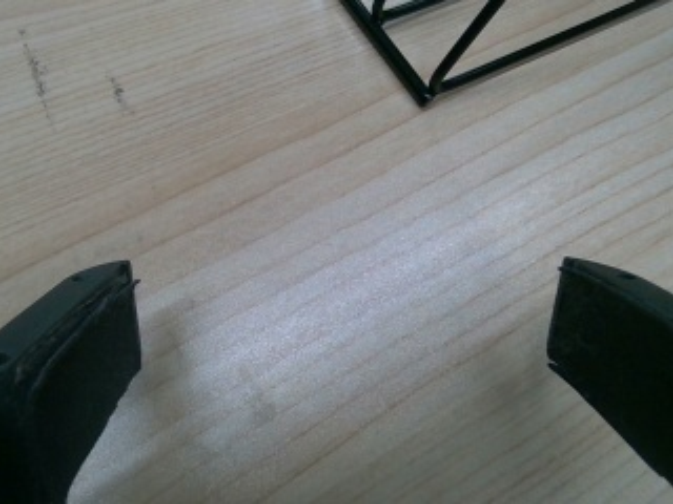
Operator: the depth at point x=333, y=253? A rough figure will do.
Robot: The camera depth at point x=333, y=253 is 12 cm.
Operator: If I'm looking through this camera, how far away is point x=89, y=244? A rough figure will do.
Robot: The distance between the lens and point x=89, y=244 is 12 cm.
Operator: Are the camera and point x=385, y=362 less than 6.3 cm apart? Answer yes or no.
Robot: No
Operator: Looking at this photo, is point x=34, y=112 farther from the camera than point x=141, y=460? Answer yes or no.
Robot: Yes
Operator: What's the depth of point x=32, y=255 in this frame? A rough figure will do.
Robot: Seen from the camera, point x=32, y=255 lies at a depth of 11 cm.
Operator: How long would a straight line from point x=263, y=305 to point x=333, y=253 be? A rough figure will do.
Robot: Straight-line distance, point x=263, y=305 to point x=333, y=253: 2 cm.
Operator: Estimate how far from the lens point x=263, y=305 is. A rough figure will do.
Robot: Point x=263, y=305 lies at roughly 11 cm from the camera.
